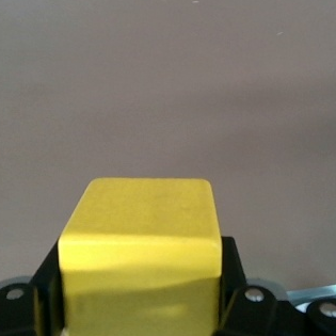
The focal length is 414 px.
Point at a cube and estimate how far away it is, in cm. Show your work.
Pixel: (140, 262)
Endpoints: (60, 271), (221, 271)
Apparent size = 221 - 60 = 161 px
Physical size ~ 5.1 cm
Distance from the camera = focal length * physical size / apparent size = 414 * 5.1 / 161 = 13.1 cm
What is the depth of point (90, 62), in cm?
55.4
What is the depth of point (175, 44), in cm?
55.5
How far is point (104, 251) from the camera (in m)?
0.128
